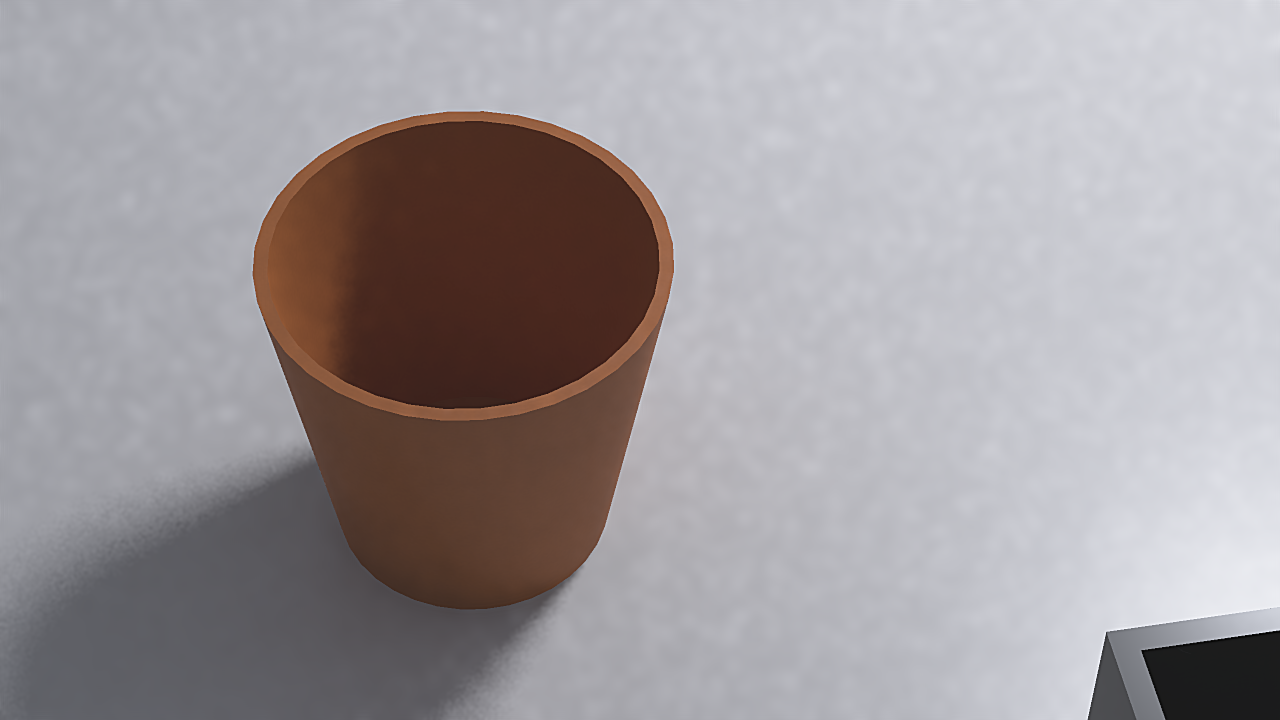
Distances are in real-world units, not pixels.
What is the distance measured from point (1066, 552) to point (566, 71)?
0.189m

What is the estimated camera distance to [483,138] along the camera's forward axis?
0.674 meters

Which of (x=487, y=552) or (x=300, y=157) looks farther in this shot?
(x=300, y=157)

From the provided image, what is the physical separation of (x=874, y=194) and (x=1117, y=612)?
0.441ft

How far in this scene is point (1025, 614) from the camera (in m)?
0.687

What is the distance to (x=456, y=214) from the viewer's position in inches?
27.03

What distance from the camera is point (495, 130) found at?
0.672m

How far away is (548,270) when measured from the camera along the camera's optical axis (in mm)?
691

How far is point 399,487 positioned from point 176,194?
0.153 metres

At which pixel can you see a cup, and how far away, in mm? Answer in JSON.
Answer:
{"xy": [466, 319], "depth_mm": 705}

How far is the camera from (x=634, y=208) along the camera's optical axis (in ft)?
2.165

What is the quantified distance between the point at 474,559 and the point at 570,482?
3.0 cm

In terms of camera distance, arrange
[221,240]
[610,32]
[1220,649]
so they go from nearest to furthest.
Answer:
1. [1220,649]
2. [221,240]
3. [610,32]

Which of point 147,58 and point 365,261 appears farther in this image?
point 147,58

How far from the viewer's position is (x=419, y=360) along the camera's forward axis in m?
0.709

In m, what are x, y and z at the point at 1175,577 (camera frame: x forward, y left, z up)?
(0.694, -0.118, -0.048)

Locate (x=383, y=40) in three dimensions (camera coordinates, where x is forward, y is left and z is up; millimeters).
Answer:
(803, 65, 82)

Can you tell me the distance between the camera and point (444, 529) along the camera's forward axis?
655 mm
